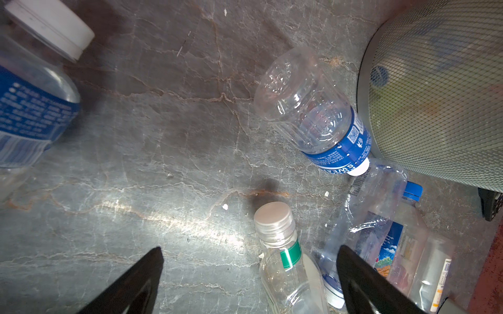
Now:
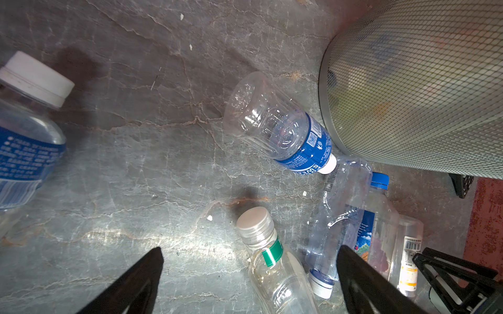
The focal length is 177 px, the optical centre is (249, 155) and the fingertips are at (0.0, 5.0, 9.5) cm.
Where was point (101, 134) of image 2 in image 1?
[119, 99]
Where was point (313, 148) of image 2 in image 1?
[353, 145]
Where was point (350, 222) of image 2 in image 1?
[373, 232]
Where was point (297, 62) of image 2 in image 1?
[339, 46]
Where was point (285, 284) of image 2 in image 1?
[301, 291]
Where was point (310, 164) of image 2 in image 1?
[344, 163]
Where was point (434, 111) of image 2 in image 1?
[500, 117]
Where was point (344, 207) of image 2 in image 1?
[367, 214]
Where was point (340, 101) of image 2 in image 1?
[382, 95]
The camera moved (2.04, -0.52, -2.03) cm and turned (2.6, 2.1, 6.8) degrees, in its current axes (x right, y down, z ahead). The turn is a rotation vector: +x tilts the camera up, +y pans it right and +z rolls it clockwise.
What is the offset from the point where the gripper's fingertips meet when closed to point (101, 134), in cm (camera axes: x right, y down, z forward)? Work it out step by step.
Match in image 1: (119, 99)
Lens distortion: small, but non-square pixels can throw off triangulation
Depth by eye ≈ 16.4 cm
Right of the camera ≈ -13.8 cm
Down from the camera ≈ -1.8 cm
Offset = (right, down, depth) - fingertips = (-13.8, -1.8, 16.4) - (0.0, 5.0, 9.5) = (-13.8, -6.8, 6.9) cm
Would closing now pinch that exact spot? no
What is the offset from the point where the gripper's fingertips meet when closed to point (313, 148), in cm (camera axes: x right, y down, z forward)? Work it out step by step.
Match in image 1: (353, 145)
Lens distortion: small
With the camera's turn undone = (353, 145) rotated by (-2.6, -2.1, -6.8) degrees = (343, 142)
Shift in x = 343 - 313 = 30 px
Pixels from centre = 343 - 249 = 94 px
Depth = (focal length · move right - pixels from centre · move ahead) / shift = (177 · 2.04 - 94 · (-2.03)) / 30 = (361.08 - (-190.82)) / 30 = 551.9 / 30 = 18.4 cm
Right of the camera = (x - centre x) · depth / focal length = (313 - 249) · 18.4 / 177 = 6.7 cm
Down from the camera = (y - centre y) · depth / focal length = (148 - 155) · 18.4 / 177 = -0.7 cm
Offset = (right, down, depth) - fingertips = (6.7, -0.7, 18.4) - (0.0, 5.0, 9.5) = (6.7, -5.7, 8.9) cm
Would closing now pinch that exact spot? no
